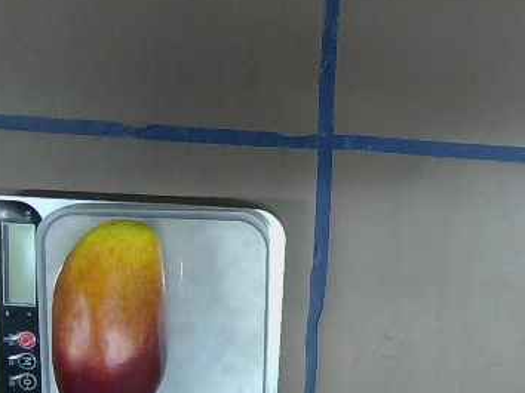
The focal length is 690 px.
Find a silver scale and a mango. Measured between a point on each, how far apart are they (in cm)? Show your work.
Silver scale: at (223, 251), depth ≈ 43.2 cm
Mango: at (107, 316), depth ≈ 38.5 cm
Offset in the image plane ≈ 6.7 cm
Depth offset = 43.2 - 38.5 = 4.7 cm
Straight-line distance = √(offset in the image plane² + depth offset²) = √(6.7² + 4.7²) = 8.2 cm
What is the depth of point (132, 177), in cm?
46.0
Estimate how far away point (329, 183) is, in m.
0.465
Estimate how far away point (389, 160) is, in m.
0.463
